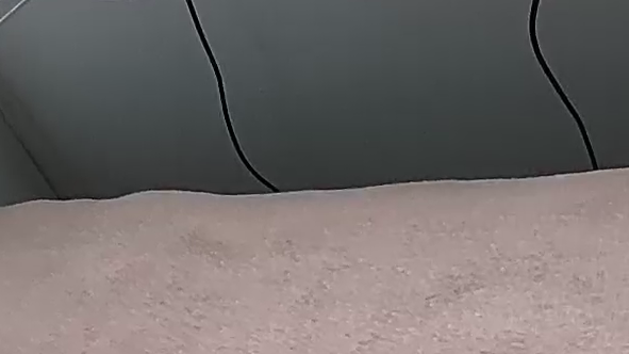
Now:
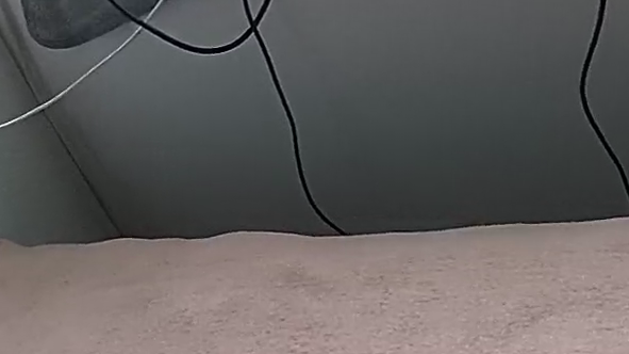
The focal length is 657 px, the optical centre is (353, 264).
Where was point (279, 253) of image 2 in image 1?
[185, 214]
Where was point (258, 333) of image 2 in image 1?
[153, 304]
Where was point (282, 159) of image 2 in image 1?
[211, 112]
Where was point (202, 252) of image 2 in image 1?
[109, 214]
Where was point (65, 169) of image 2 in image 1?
out of view
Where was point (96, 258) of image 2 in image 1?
[8, 222]
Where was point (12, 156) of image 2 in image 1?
out of view
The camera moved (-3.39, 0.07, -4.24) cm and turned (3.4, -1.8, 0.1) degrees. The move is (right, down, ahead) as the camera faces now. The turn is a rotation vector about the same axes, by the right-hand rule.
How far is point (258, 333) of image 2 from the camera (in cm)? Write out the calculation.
Same point in image 1: (153, 304)
Lens distortion: too large to triangulate
Depth by eye ≈ 33.6 cm
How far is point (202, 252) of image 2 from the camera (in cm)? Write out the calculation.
Same point in image 1: (109, 214)
Lens distortion: too large to triangulate
Depth by eye ≈ 40.2 cm
